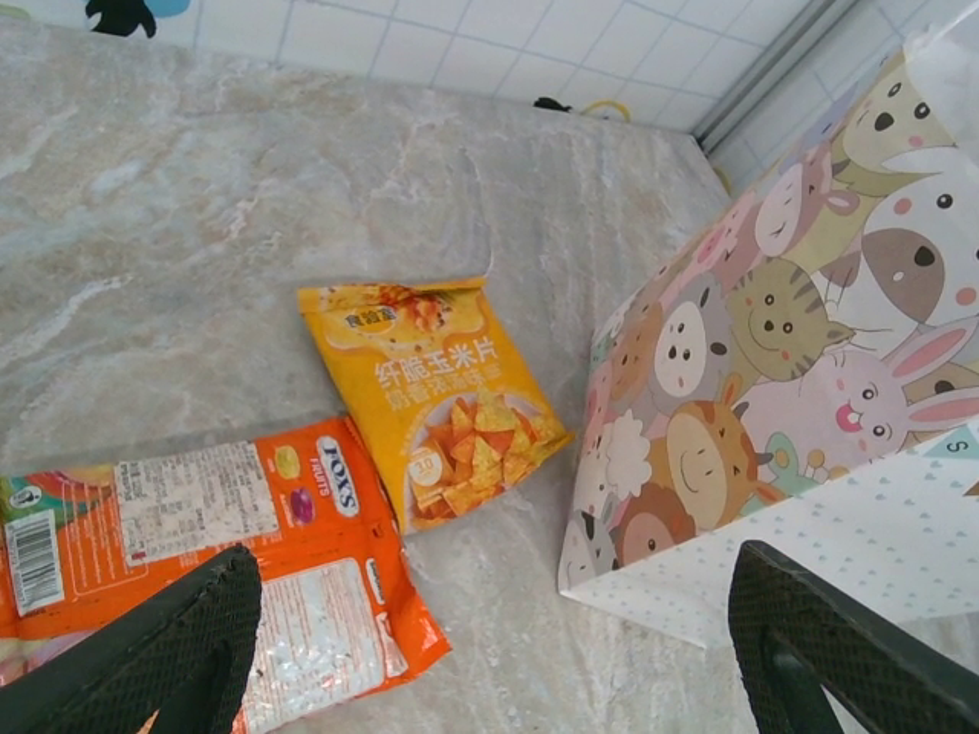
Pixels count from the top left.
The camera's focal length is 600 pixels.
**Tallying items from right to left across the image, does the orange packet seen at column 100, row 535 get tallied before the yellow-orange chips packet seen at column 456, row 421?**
No.

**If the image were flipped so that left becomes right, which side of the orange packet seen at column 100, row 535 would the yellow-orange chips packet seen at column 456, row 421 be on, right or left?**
Left.

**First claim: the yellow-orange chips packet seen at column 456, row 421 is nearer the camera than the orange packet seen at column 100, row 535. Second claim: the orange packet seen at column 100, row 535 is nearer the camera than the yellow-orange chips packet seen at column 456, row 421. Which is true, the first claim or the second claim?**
The second claim.

